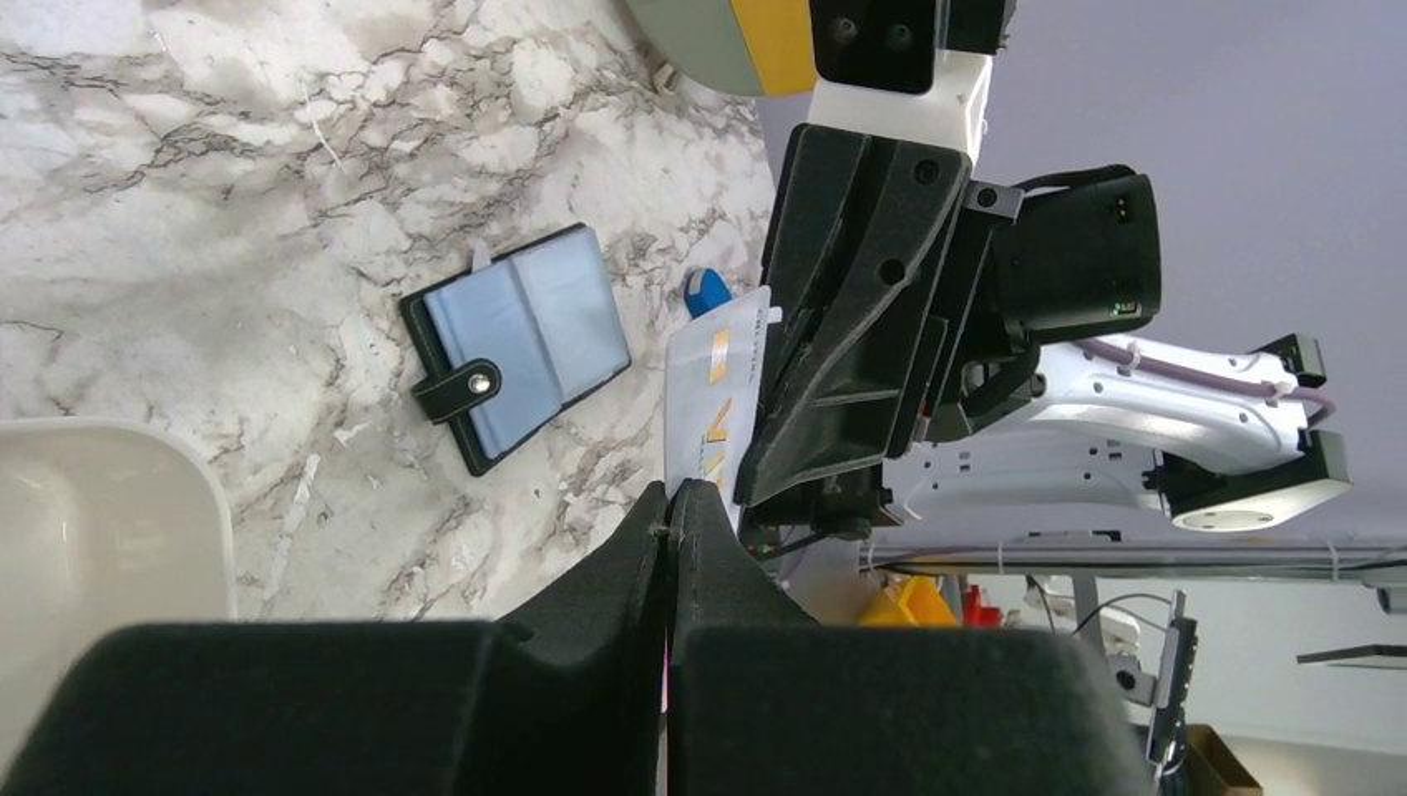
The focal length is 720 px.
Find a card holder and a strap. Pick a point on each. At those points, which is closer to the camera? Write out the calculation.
Card holder: at (515, 324), depth ≈ 41.3 cm
Strap: at (457, 390), depth ≈ 35.6 cm
Compare the depths: 35.6 < 41.3
Closer to the camera: strap
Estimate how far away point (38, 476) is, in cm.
22.9
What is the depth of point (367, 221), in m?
0.346
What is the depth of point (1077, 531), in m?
0.864
